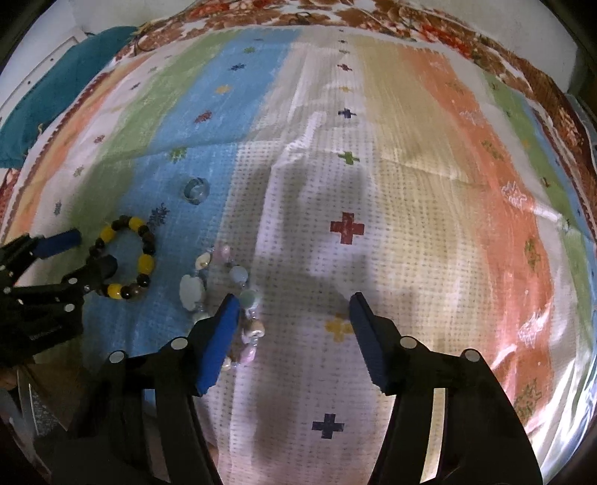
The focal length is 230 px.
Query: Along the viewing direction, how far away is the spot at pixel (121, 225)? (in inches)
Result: About 6 inches from the camera.
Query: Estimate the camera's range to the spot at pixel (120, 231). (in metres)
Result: It's about 0.15 metres away.
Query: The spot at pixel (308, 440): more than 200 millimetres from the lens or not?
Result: Nope
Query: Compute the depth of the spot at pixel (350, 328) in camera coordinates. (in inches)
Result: Around 5 inches.
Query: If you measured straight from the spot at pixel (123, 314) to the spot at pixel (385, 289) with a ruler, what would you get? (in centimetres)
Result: Just about 18 centimetres.
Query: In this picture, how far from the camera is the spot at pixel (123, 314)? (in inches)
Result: Somewhere near 5 inches.
